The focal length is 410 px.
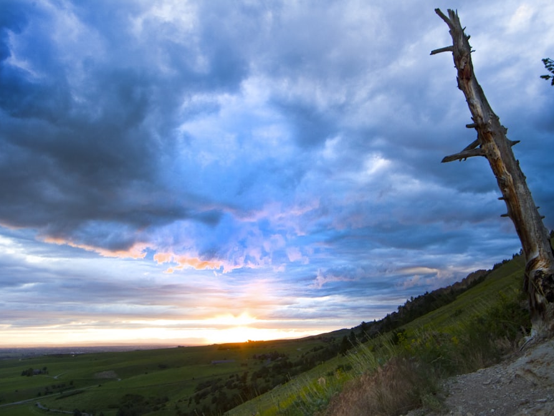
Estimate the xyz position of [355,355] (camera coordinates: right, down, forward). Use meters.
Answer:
(2.03, 3.78, 10.46)

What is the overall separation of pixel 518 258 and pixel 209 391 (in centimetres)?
3715

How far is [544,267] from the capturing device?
8.74 meters

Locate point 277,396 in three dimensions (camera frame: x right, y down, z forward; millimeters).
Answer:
(28, 5562, 12060)

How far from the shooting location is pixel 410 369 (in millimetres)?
6907

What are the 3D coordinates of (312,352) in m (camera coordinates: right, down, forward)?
(3.63, 14.64, 41.34)

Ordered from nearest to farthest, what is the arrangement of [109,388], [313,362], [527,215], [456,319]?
[527,215] → [456,319] → [313,362] → [109,388]

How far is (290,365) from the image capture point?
37.6 m

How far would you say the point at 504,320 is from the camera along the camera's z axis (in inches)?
357

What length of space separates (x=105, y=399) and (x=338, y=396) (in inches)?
2933

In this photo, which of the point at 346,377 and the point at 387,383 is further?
the point at 346,377

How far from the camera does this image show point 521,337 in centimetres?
834

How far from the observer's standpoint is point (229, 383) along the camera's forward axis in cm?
4554

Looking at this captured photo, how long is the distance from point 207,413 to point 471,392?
2685 cm

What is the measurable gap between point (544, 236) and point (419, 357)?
420cm

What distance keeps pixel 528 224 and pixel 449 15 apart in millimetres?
5918

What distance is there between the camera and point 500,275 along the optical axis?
2588cm

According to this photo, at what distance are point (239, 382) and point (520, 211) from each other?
41.1m

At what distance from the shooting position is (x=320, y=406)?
27.0 ft

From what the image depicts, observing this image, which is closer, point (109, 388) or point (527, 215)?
point (527, 215)

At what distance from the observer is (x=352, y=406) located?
686 cm

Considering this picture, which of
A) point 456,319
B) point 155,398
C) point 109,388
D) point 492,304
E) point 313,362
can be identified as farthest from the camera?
point 109,388

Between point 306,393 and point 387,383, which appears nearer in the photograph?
point 387,383
